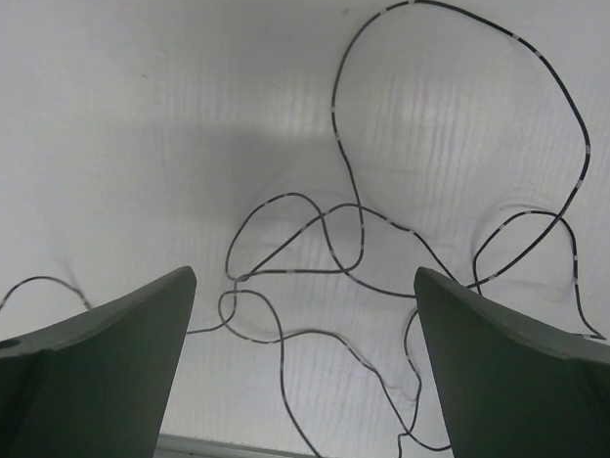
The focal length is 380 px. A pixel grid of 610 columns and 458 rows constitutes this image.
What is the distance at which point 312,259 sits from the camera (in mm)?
203

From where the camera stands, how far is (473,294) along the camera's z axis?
11.2cm

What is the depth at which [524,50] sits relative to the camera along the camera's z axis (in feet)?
0.54

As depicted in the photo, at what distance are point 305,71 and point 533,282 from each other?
0.16 meters

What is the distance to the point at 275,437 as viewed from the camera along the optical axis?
24.4cm

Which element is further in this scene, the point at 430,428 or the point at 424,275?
the point at 430,428

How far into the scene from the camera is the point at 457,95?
172 mm

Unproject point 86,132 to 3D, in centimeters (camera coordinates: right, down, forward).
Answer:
(-11.1, -4.9, 19.2)

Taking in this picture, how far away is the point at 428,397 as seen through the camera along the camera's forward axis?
224mm

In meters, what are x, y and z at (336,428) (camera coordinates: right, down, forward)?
(0.020, 0.125, 0.237)

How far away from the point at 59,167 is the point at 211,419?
0.18 metres

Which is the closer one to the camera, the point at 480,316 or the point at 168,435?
the point at 480,316

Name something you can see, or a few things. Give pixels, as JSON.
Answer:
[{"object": "black cable", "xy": [343, 250]}]

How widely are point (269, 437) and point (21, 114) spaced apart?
23.4 cm

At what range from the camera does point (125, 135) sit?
0.627 ft

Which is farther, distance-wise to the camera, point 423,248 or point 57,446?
point 423,248

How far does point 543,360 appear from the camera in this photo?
69mm

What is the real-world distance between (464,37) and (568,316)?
0.15 m
